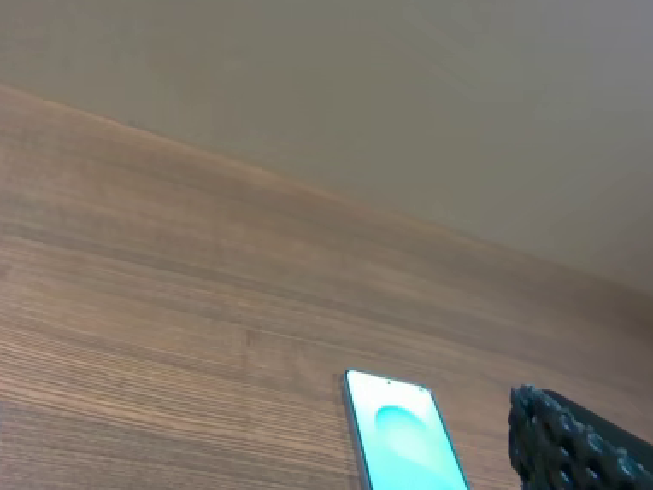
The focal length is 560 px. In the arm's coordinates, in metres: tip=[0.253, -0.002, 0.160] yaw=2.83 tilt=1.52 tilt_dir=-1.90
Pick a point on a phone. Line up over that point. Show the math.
Phone: at (416, 482)
Spot straight below the gripper: below the image
Gap right in the image ≈ 0.163 m
Gap up in the image ≈ 0.141 m
Image right, in the arm's axes = (cos(yaw), sin(yaw)) = (cos(2.83), sin(2.83)) = (-0.952, 0.307)
Image up, in the arm's axes = (-sin(yaw), cos(yaw)) = (-0.307, -0.952)
Move = gap right × image right + gap up × image up = 0.163 × (-0.952, 0.307) + 0.141 × (-0.307, -0.952) = (-0.198, -0.084) m
New position = tip + move = (0.253, -0.002) + (-0.198, -0.084) = (0.055, -0.086) m
Length of the move = √((-0.198)² + (-0.084)²) = 0.215 m
Lined up already (within 0.02 m)? 0.215 ≥ 0.02, so no
